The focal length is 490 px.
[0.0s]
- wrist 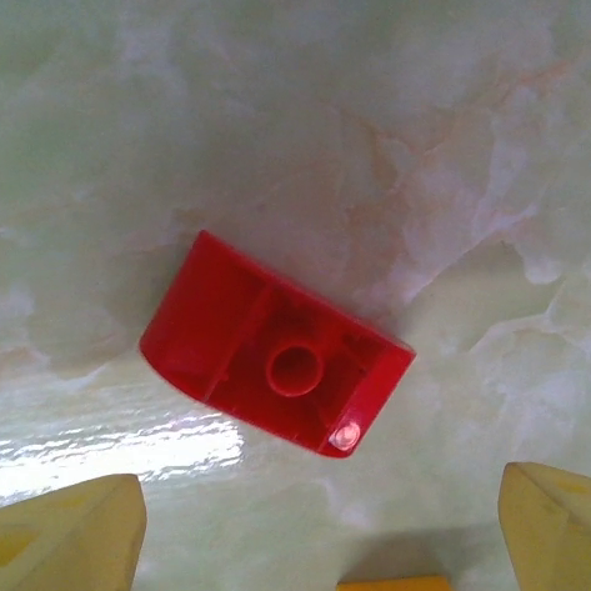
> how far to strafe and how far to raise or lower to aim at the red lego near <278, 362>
left 0.010 m, up 0.012 m
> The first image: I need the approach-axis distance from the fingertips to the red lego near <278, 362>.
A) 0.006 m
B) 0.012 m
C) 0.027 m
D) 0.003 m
C
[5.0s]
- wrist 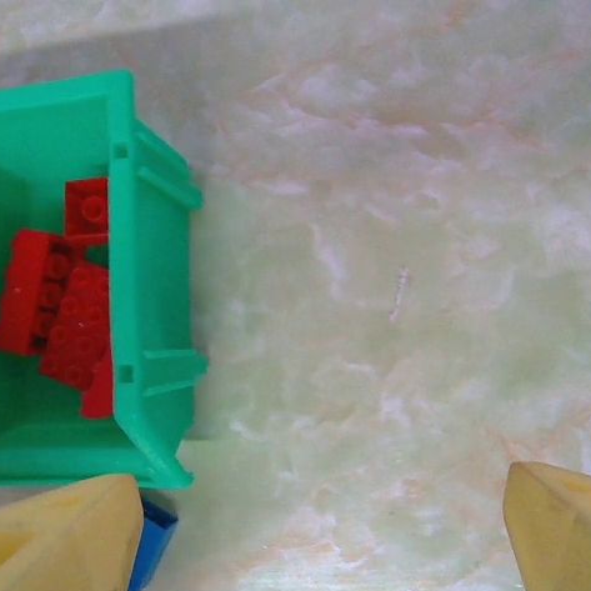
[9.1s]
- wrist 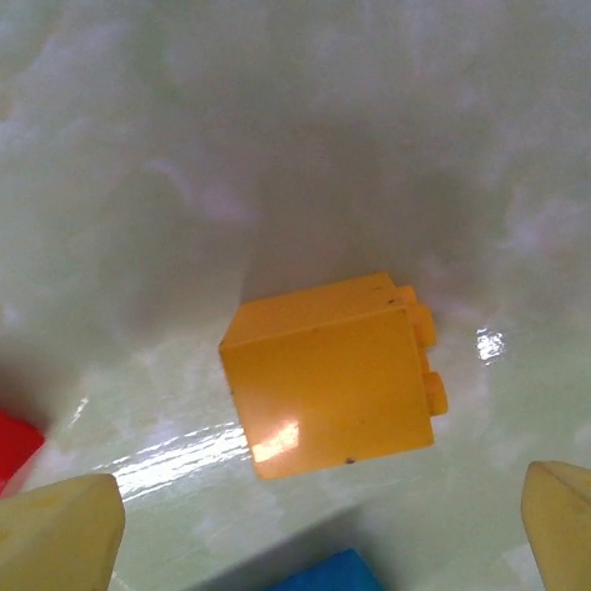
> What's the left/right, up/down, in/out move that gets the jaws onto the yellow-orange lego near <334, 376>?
right 0.003 m, up 0.018 m, forward 0.012 m
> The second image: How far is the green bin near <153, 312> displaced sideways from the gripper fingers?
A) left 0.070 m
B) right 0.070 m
A
